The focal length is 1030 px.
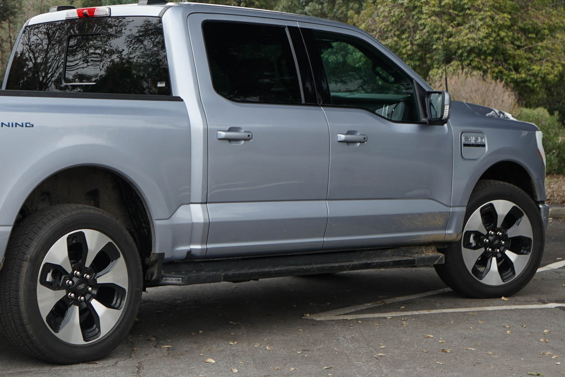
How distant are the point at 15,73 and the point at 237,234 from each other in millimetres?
2130

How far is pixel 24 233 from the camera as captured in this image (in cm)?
561

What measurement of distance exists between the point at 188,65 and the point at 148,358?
182 cm

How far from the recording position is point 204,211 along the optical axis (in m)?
6.38

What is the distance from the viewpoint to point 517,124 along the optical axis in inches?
334

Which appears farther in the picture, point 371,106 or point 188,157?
point 371,106

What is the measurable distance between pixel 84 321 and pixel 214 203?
3.71ft

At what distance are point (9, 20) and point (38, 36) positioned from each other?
37.7 metres

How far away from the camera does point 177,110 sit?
20.6 ft

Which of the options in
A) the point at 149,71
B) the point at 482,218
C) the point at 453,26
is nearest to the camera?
the point at 149,71

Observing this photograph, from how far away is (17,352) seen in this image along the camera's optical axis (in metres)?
6.16

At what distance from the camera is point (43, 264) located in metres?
5.62

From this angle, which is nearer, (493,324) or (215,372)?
(215,372)

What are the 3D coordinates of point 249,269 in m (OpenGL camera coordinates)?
(-0.21, -0.51, -6.59)

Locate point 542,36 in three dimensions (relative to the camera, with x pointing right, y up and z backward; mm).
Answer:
(9225, 5426, -37456)

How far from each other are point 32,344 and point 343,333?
2220 millimetres

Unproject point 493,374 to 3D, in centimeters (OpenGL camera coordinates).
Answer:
(116, -102, -589)

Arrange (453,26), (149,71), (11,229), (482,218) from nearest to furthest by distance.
(11,229), (149,71), (482,218), (453,26)

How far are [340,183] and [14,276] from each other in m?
2.51

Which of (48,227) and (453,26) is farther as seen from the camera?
(453,26)

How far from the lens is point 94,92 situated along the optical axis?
21.6 feet

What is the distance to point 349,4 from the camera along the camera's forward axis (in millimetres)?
57400

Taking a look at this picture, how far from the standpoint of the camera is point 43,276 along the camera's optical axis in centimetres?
562
